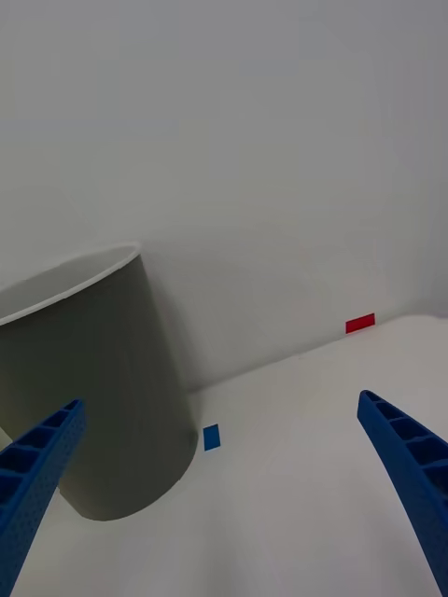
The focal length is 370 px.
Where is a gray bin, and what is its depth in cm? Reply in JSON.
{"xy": [88, 393], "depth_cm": 30.3}
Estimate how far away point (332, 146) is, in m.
0.436
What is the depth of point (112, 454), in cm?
32.9
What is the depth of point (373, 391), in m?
0.406
